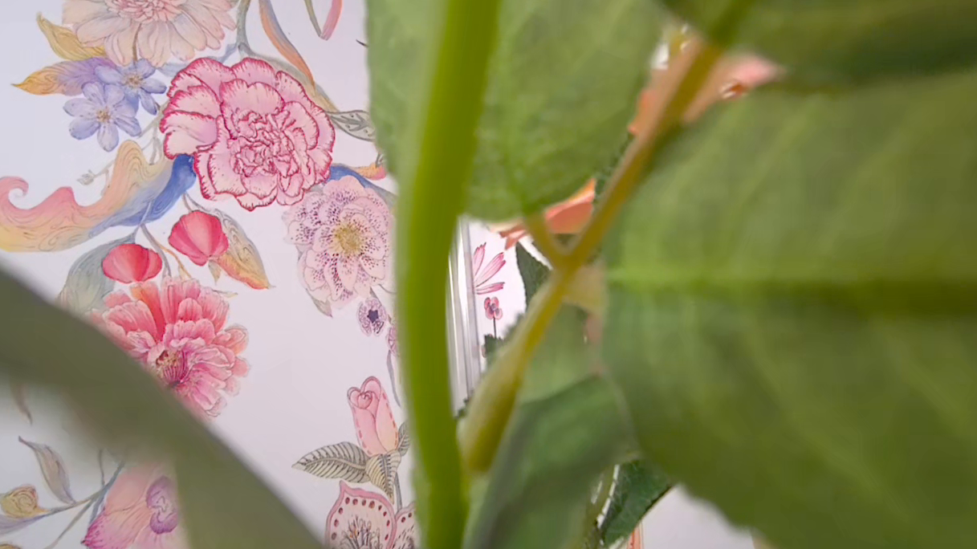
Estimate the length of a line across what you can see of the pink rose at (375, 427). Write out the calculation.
True size ≈ 6.3 cm
Edge pixels: (361, 386), (385, 453)
Apparent size = √((385 − 361)² + (453 − 386)²) = 71 px
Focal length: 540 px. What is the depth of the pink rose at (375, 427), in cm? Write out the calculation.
Depth = focal length × true size ÷ apparent size = 540 × 6.3 ÷ 71 = 47.9 cm
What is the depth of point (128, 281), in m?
0.41
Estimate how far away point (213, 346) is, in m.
0.44
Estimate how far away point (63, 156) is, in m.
0.40
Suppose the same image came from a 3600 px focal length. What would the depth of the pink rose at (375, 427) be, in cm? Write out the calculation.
Depth = focal length × true size ÷ apparent size = 3600 × 6.3 ÷ 71 = 319.4 cm
